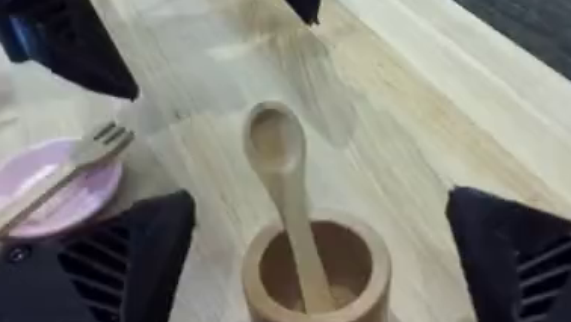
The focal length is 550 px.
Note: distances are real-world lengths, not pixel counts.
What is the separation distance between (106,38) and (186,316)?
0.135 m

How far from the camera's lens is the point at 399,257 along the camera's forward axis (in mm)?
281

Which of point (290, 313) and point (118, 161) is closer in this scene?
point (290, 313)

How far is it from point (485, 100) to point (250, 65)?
0.571 feet

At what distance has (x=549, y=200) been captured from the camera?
0.301m

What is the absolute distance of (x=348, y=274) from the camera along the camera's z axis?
232 mm

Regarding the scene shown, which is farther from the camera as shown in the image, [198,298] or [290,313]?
[198,298]

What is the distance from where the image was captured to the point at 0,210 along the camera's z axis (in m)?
0.304

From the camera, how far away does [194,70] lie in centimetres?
42.4

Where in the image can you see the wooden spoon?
(286,194)

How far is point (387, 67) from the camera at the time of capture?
40.8 centimetres

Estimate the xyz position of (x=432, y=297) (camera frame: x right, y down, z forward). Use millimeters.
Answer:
(71, 66, 263)

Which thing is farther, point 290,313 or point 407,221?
point 407,221

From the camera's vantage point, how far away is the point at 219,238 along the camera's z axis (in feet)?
0.989

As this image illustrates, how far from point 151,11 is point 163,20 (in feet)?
0.071

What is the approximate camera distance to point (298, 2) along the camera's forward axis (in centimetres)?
28.9

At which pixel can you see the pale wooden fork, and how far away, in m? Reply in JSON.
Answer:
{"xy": [52, 180], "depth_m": 0.318}

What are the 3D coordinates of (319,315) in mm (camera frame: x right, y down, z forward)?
(12, 56, 200)

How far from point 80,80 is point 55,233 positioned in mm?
98

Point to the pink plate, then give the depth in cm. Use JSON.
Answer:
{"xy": [82, 204], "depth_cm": 31.6}
